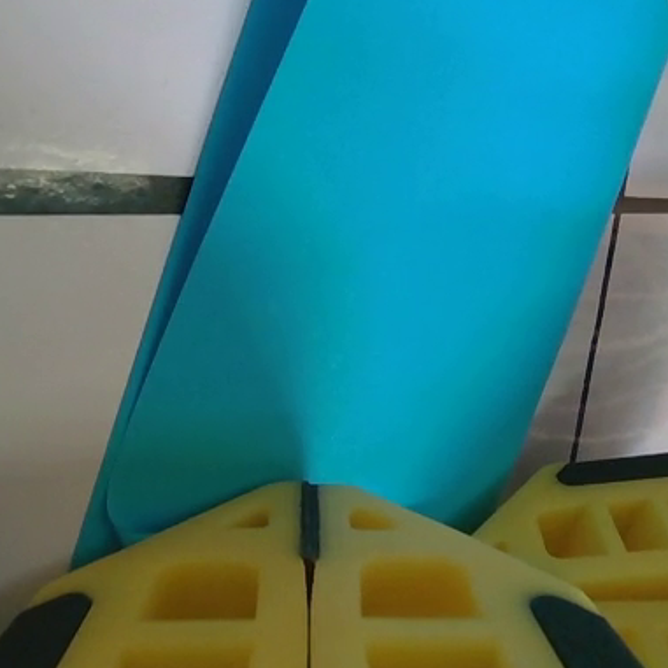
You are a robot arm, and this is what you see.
gripper axis vs the curled sheet at (426,191): inside 0.03 meters?
no
Is the curled sheet at (426,191) still farther away than 0.011 meters along the line the tool tip is pointing?
yes
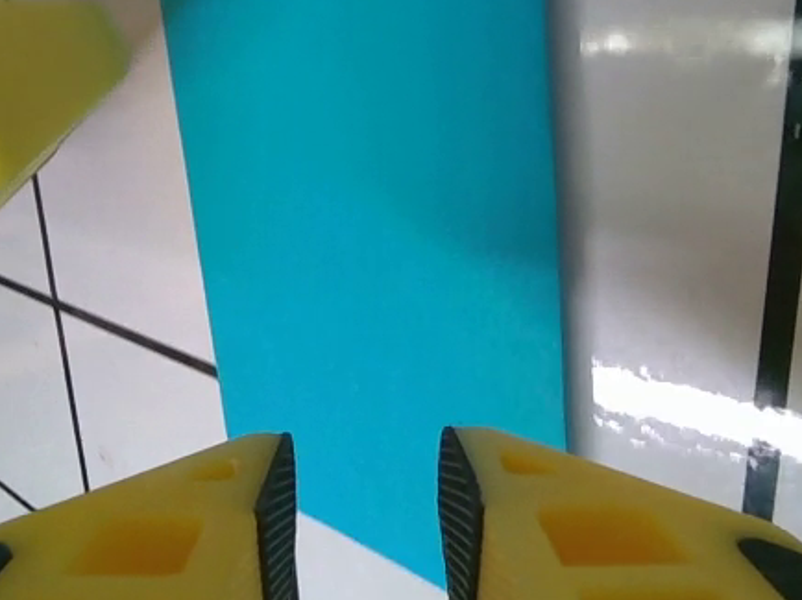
gripper axis vs the paper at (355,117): inside 0.01 meters?
no
Is the paper still farther away than 0.1 meters along the line the tool tip is pointing?
no
